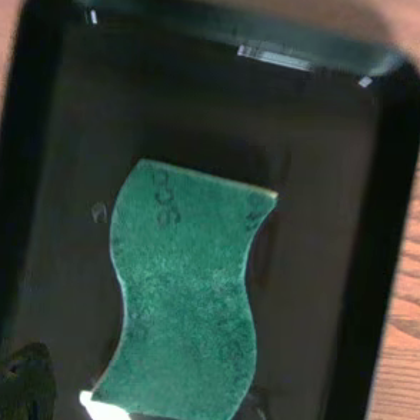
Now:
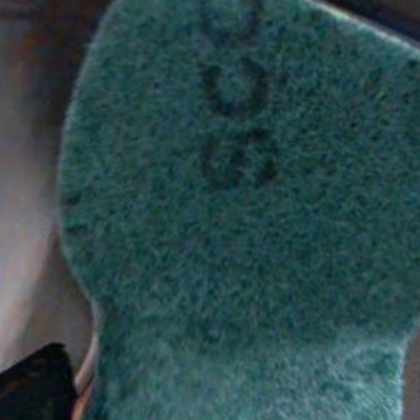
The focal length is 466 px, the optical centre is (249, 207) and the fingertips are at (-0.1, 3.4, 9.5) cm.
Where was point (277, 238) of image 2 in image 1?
[184, 240]
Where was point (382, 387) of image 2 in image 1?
[238, 300]
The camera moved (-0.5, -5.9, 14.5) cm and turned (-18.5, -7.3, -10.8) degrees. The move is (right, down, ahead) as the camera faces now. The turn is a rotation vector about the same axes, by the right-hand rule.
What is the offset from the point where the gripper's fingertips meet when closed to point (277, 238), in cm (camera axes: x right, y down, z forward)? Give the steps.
In image 1: (184, 240)
Lens distortion: small
Without the rotation = (184, 240) rotated by (18.5, 7.3, 10.8) degrees = (252, 80)
Shift in y = 80 - 238 = -158 px
Pixels from centre = 80 - 207 = -127 px
Depth = (focal length × move down - pixels from centre × move ahead) / shift = (466 × (-5.9) - (-127) × 14.5) / (-158) = (-2749.4 - (-1841.5)) / (-158) = -907.9 / (-158) = 5.7 cm
Right of the camera = (x - centre x) × depth / focal length = (277 - 249) × 5.7 / 466 = 0.3 cm
Down from the camera = (y - centre y) × depth / focal length = (238 - 207) × 5.7 / 466 = 0.4 cm
Offset = (right, down, depth) - fingertips = (0.3, 0.4, 5.7) - (-0.1, 3.4, 9.5) = (0.4, -3.0, -3.8) cm
If I closed now, would that point be between the fingertips? no
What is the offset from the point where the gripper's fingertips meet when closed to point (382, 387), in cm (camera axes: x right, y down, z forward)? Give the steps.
In image 1: (238, 300)
Lens distortion: small
Without the rotation = (238, 300) rotated by (18.5, 7.3, 10.8) degrees = (295, 151)
Shift in y = 151 - 387 = -236 px
Pixels from centre = 151 - 207 = -56 px
Depth = (focal length × move down - pixels from centre × move ahead) / shift = (466 × (-5.9) - (-56) × 14.5) / (-236) = (-2749.4 - (-812)) / (-236) = -1937.4 / (-236) = 8.2 cm
Right of the camera = (x - centre x) × depth / focal length = (382 - 249) × 8.2 / 466 = 2.3 cm
Down from the camera = (y - centre y) × depth / focal length = (387 - 207) × 8.2 / 466 = 3.2 cm
Offset = (right, down, depth) - fingertips = (2.3, 3.2, 8.2) - (-0.1, 3.4, 9.5) = (2.4, -0.2, -1.3) cm
If I closed now, would that point be between the fingertips? maybe
